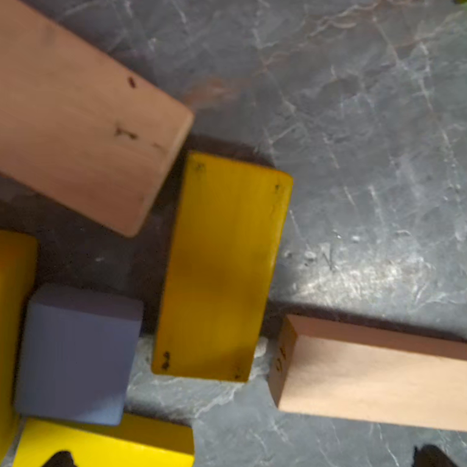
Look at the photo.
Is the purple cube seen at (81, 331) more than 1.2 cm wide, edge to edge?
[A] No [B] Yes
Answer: B
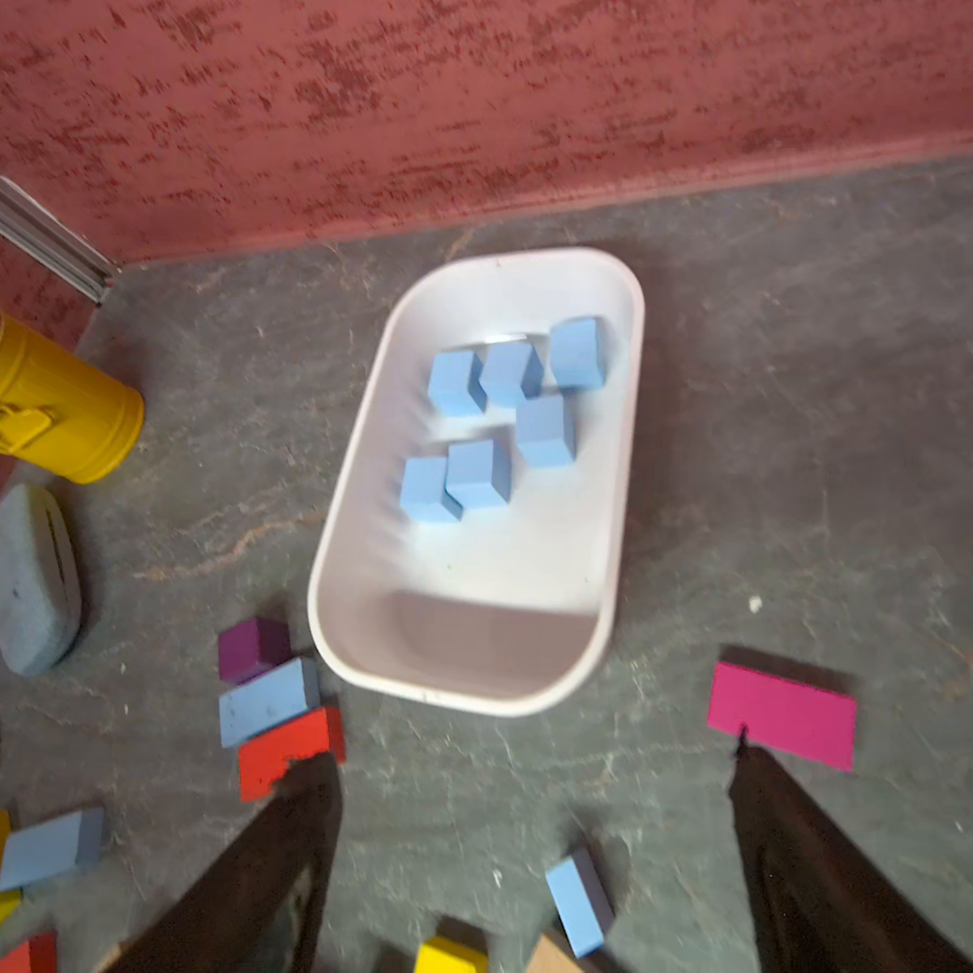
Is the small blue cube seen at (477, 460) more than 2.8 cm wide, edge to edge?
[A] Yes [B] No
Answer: A
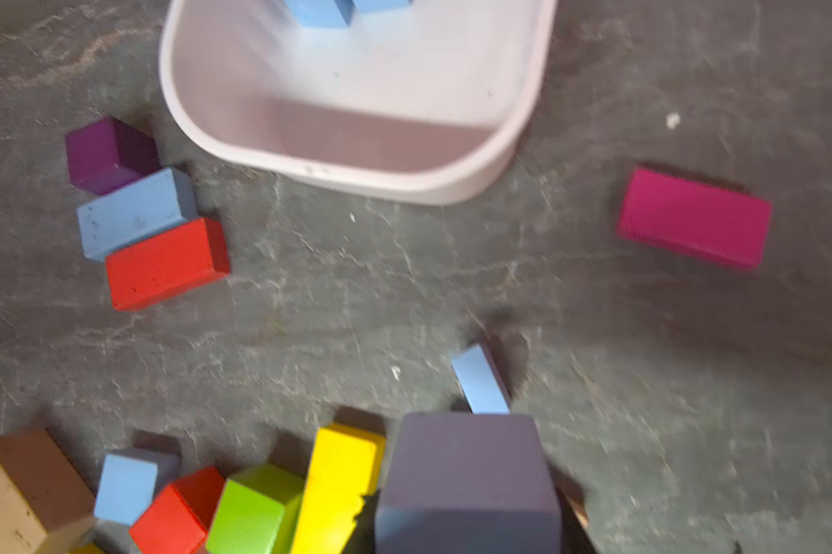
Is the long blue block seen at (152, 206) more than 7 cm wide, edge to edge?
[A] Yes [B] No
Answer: B
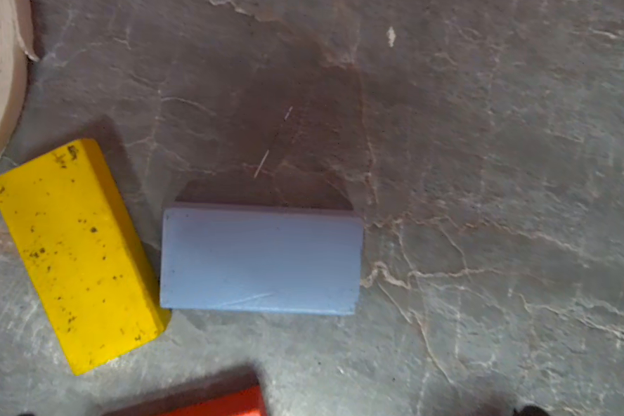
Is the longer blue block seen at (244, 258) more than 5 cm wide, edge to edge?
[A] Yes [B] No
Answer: B
